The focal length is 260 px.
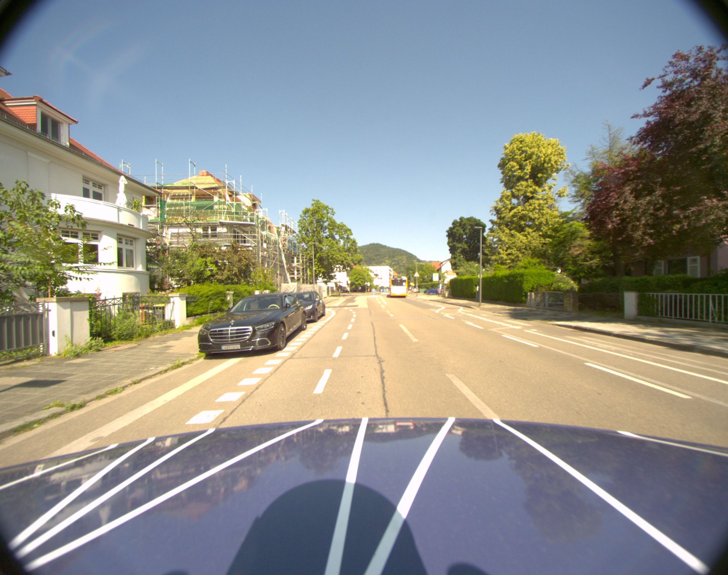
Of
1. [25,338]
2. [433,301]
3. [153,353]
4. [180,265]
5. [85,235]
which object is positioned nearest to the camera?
[25,338]

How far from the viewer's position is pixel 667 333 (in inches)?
321

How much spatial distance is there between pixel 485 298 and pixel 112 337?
2353cm

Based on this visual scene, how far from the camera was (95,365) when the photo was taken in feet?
19.2

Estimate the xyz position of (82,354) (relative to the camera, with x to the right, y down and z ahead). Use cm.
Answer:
(-701, 158, 633)

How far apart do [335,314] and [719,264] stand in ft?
85.7

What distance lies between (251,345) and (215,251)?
18.1m

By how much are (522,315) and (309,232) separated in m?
37.0

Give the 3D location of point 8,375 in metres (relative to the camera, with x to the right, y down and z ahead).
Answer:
(-7.12, 1.69, 5.11)

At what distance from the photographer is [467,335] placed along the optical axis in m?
8.72

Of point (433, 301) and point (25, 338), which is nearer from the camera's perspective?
point (25, 338)

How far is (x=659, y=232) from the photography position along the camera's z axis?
7991mm

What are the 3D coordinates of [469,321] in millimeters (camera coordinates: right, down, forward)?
(5037, 1499, 12425)

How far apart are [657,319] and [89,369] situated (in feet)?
58.0

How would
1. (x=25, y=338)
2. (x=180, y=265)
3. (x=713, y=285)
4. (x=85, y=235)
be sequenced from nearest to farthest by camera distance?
(x=25, y=338) < (x=713, y=285) < (x=85, y=235) < (x=180, y=265)

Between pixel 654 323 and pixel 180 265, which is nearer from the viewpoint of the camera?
pixel 654 323

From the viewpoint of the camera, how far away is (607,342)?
7.95m

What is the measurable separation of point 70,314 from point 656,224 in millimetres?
16846

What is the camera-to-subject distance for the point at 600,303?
13697 millimetres

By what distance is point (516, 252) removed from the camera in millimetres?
27020

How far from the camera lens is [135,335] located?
7941 mm

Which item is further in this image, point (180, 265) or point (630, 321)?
point (180, 265)

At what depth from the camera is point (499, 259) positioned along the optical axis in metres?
29.8
